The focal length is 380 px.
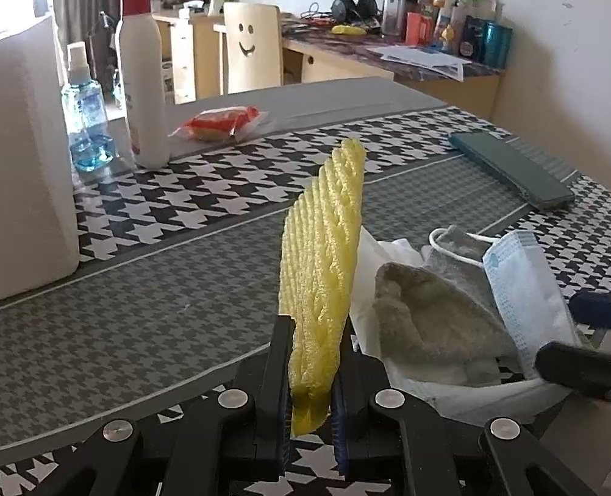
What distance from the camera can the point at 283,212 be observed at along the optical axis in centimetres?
29.0

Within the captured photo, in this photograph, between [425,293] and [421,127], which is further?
[421,127]

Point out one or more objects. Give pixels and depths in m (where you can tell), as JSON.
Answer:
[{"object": "yellow foam net", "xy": [322, 269]}, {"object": "table", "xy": [75, 354], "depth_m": 0.175}]

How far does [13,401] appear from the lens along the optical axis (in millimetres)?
144

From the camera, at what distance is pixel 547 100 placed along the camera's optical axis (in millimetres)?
920

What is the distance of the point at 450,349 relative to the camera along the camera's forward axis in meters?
0.172

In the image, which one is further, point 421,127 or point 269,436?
point 421,127

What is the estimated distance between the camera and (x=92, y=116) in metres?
0.303

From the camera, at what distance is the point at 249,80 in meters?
1.181

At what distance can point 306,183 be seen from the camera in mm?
325

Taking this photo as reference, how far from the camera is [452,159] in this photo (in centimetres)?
38.9

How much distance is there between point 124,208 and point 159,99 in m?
0.103

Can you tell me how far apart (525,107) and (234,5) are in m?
1.020

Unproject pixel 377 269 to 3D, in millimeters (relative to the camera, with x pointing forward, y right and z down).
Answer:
(200, 39, 12)

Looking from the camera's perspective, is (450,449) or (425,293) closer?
(450,449)

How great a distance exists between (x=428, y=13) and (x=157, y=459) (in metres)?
1.353

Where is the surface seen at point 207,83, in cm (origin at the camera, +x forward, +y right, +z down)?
(170.1, -49.4, -81.4)

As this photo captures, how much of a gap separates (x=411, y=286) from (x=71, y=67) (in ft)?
1.119
